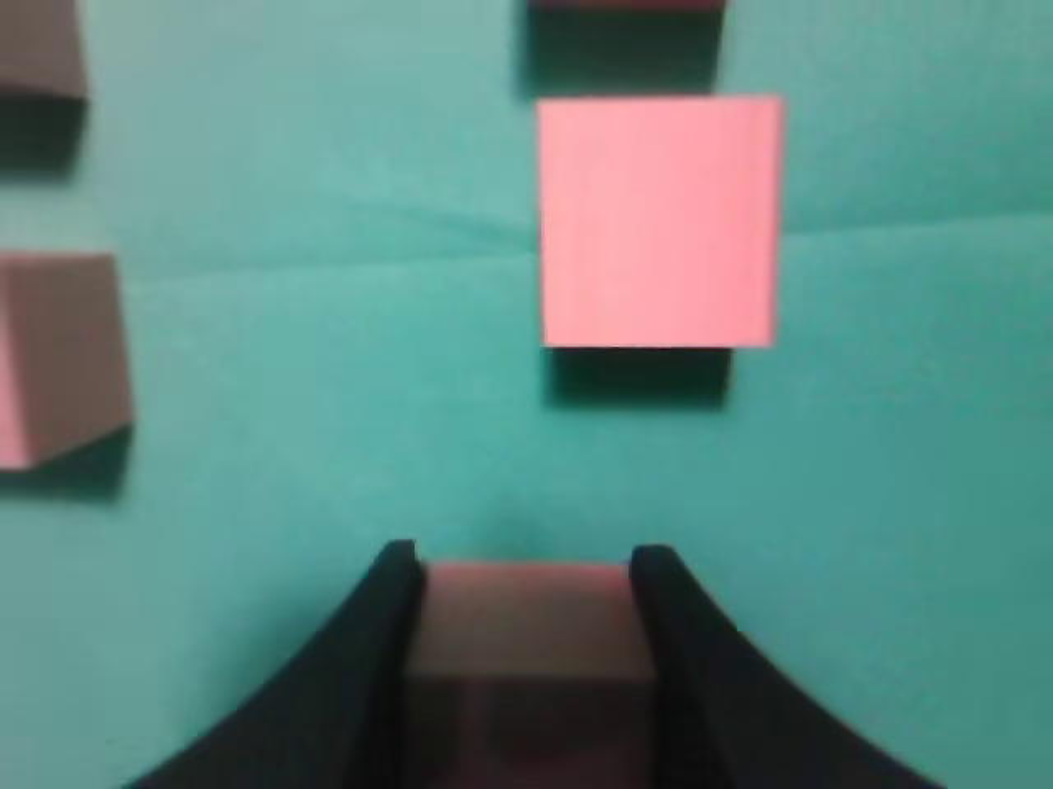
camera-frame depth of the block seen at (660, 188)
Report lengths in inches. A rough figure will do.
About 4 inches from the camera.
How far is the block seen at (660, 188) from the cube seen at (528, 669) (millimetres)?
Roughly 63 millimetres in a straight line.
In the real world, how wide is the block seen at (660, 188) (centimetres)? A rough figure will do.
Somewhere near 3 centimetres.
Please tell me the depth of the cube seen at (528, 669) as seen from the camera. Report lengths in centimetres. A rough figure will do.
Around 9 centimetres.
